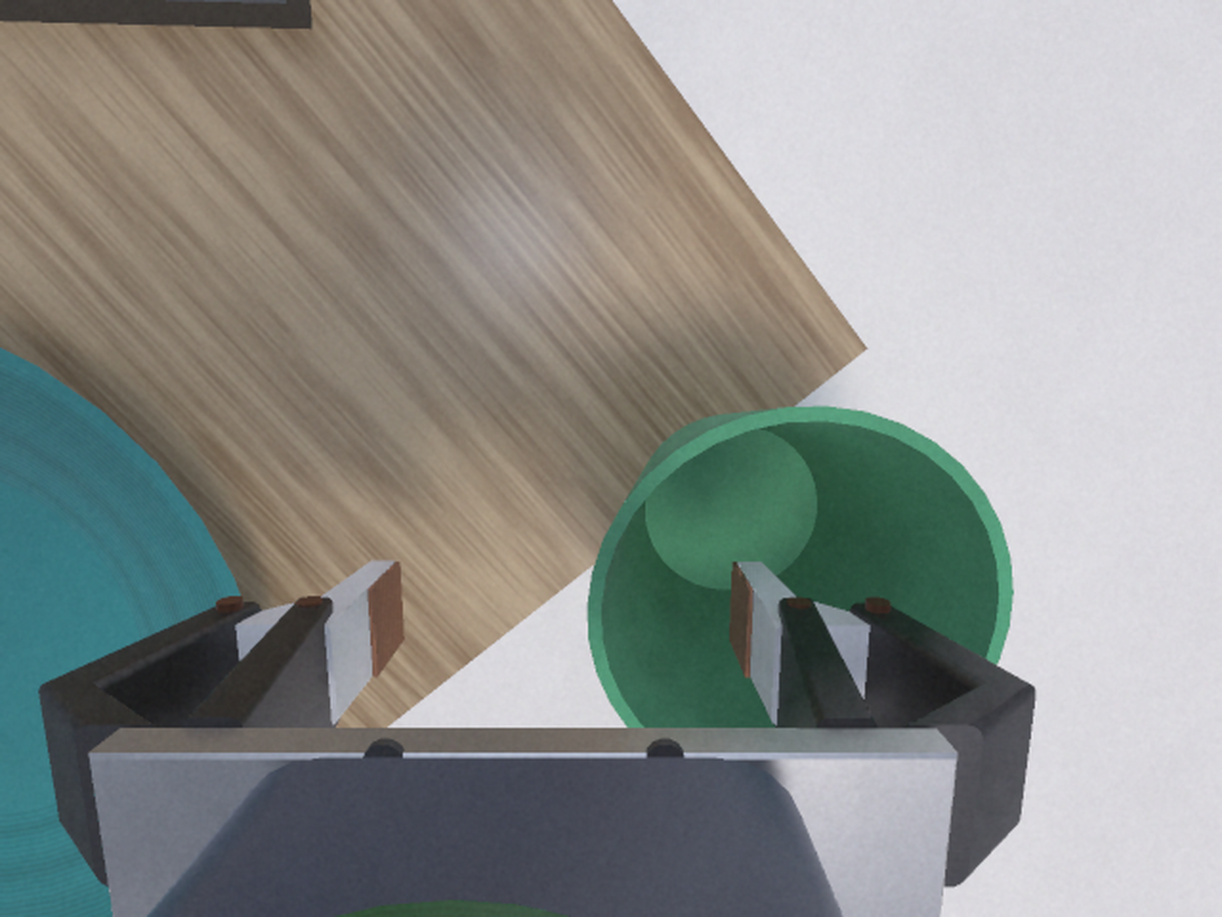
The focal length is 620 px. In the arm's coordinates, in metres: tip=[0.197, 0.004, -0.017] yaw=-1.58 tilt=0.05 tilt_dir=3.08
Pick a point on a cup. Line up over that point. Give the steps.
Cup: at (804, 532)
Going straight down, the gripper lands at: (578, 523)
Error right in the picture ≈ 0.075 m
Error up in the picture ≈ -0.002 m
Picture right, in the arm's axes = (cos(yaw), sin(yaw)) = (cos(-1.58), sin(-1.58)) = (-0.009, -1.000)
Picture up, in the arm's axes = (-sin(yaw), cos(yaw)) = (1.000, -0.009)
Move = error right * picture right + error up * picture up = 0.075 * (-0.009, -1.000) + (-0.002) * (1.000, -0.009) = (-0.003, -0.075) m
Target = tip + move = (0.197, 0.004) + (-0.003, -0.075) = (0.194, -0.071) m
Length of the move = sqrt((-0.003)^2 + (-0.075)^2) = 0.075 m
Lined up before moving (within 0.02 m)? 0.075 >= 0.02, so no
